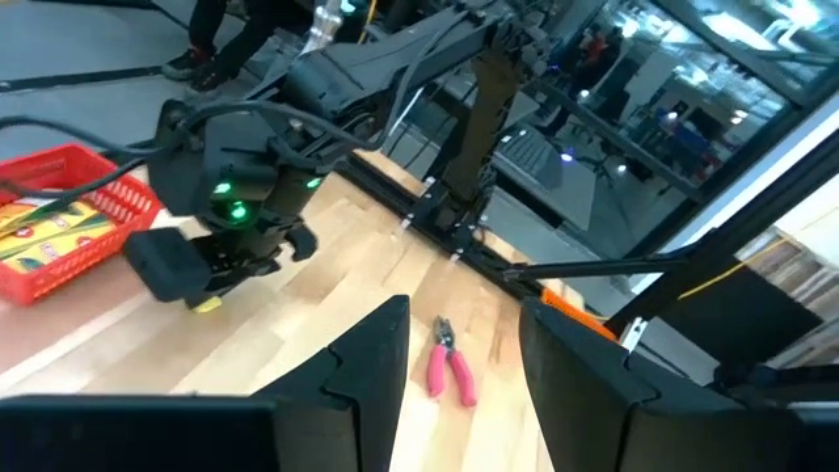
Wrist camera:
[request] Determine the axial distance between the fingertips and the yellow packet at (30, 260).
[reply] 23.7 cm
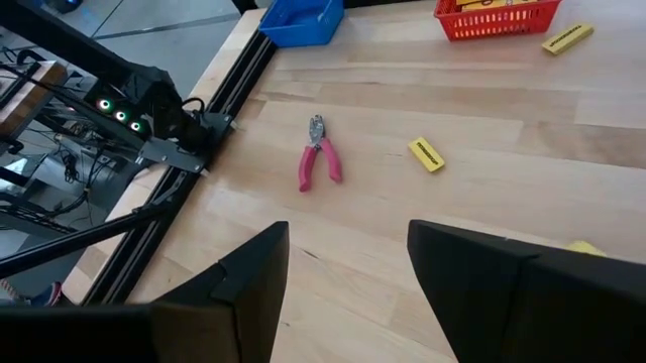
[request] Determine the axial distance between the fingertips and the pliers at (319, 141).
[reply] 39.4 cm
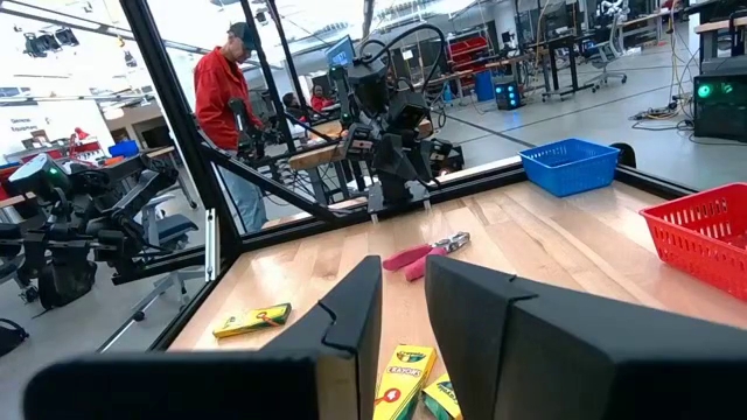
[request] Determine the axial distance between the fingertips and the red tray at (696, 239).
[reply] 22.3 cm
